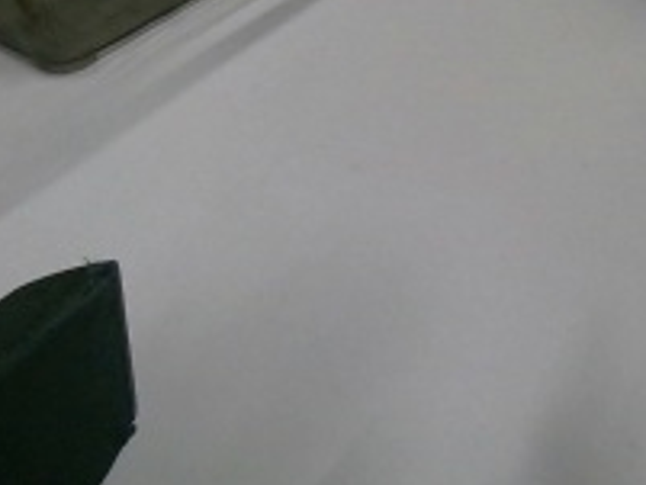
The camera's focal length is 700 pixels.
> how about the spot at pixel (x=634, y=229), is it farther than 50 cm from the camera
No.
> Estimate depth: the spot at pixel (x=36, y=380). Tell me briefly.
From the viewpoint of this photo, the spot at pixel (x=36, y=380) is 7.2 cm away.
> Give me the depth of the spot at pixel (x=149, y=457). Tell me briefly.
From the viewpoint of this photo, the spot at pixel (x=149, y=457) is 14.4 cm away.
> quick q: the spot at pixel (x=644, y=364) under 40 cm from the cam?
Yes.
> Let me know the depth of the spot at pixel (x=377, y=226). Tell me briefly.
The estimated depth of the spot at pixel (x=377, y=226) from the camera is 18.6 cm.
